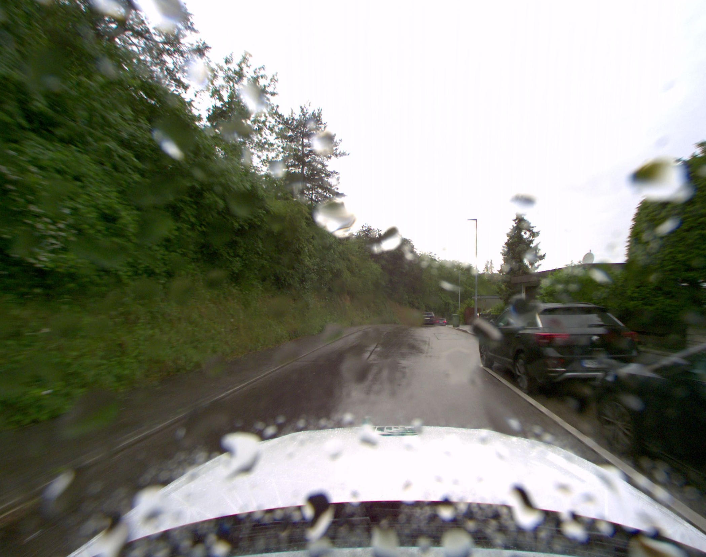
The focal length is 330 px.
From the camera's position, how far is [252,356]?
9479 mm

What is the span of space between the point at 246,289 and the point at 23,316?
21.8 ft

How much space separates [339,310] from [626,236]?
780 inches

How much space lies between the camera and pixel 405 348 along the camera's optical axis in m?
11.7

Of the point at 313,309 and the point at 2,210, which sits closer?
the point at 2,210

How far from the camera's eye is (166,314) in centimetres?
770

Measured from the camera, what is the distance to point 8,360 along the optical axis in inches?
181

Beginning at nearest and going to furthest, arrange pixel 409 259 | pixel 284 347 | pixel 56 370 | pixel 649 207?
pixel 56 370
pixel 649 207
pixel 284 347
pixel 409 259

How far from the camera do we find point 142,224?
7.53m

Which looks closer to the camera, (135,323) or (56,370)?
(56,370)

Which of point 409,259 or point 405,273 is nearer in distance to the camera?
point 409,259

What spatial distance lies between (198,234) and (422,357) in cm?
742

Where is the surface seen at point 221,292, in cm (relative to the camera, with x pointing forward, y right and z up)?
(1012, -382, -45)

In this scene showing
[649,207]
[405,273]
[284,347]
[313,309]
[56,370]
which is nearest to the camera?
[56,370]

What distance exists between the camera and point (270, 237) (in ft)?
45.8

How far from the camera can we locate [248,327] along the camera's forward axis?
1098 centimetres

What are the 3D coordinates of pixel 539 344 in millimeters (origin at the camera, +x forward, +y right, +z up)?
(4835, 2975, -1032)

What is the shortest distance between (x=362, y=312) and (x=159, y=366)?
24793mm

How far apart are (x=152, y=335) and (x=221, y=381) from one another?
181cm

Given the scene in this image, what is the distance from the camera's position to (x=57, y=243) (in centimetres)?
555

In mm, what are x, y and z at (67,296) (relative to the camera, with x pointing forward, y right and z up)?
(5837, -4584, -325)

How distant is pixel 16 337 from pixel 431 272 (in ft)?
234

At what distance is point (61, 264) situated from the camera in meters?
5.51
